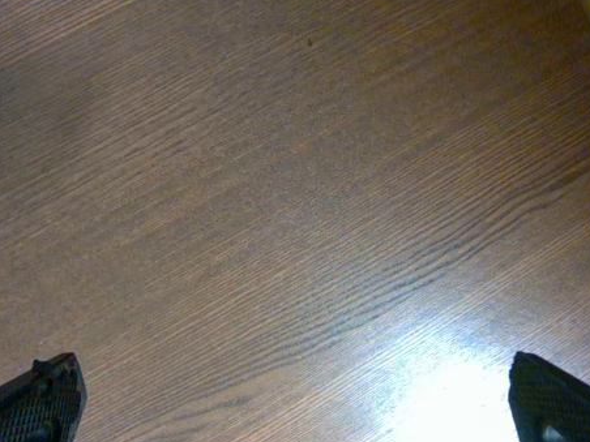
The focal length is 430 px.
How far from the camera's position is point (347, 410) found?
0.30 metres

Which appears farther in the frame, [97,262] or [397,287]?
[397,287]

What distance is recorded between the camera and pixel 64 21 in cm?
28.1

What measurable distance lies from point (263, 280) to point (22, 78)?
21.0cm

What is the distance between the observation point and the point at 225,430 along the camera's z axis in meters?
0.29

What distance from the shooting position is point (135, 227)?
0.932 ft

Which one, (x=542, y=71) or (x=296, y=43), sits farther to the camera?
(x=542, y=71)

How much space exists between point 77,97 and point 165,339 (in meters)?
0.17

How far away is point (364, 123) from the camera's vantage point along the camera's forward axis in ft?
1.00

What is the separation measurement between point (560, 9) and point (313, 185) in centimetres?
23.9

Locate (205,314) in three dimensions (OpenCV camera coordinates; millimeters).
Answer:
(-61, 64, 289)

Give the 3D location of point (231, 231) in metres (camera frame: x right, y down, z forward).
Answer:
(-0.044, 0.007, 0.292)

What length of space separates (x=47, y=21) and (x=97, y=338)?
0.708ft

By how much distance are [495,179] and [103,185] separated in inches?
11.06

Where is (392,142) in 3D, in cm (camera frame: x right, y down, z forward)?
(7.0, -5.7, 30.9)

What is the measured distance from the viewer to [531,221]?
322mm

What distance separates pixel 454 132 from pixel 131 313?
26.4 cm

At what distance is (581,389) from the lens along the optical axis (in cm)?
7.2

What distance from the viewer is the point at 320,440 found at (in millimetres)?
298

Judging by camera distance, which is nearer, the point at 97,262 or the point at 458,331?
the point at 97,262

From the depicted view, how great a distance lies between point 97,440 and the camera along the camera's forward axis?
27.9cm
